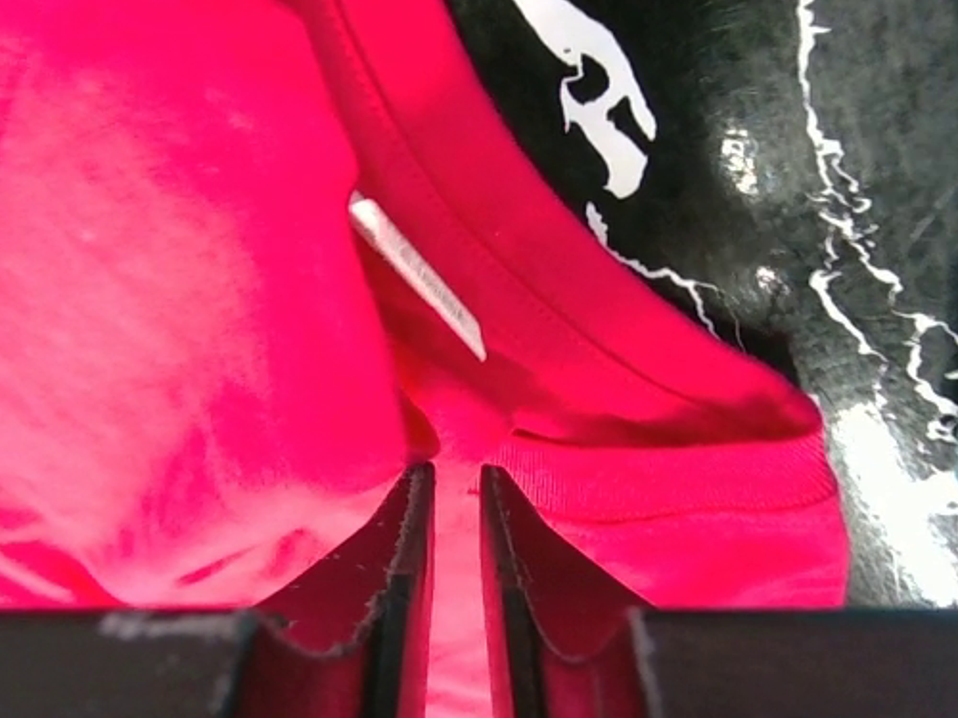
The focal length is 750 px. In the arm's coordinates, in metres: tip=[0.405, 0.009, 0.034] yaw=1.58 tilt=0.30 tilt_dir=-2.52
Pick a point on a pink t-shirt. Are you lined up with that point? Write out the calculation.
Pink t-shirt: at (138, 376)
Spot straight below the gripper: (467, 432)
Error right in the image ≈ -0.075 m
Error up in the image ≈ 0.007 m
Image right, in the arm's axes = (cos(yaw), sin(yaw)) = (cos(1.58), sin(1.58)) = (-0.009, 1.000)
Image up, in the arm's axes = (-sin(yaw), cos(yaw)) = (-1.000, -0.009)
Move = error right · image right + error up · image up = -0.075 · (-0.009, 1.000) + 0.007 · (-1.000, -0.009) = (-0.006, -0.075) m
Goal = tip + move = (0.405, 0.009) + (-0.006, -0.075) = (0.399, -0.066) m
Length of the move = √((-0.006)² + (-0.075)²) = 0.075 m
Lined up (within 0.02 m)? 0.075 ≥ 0.02, so no
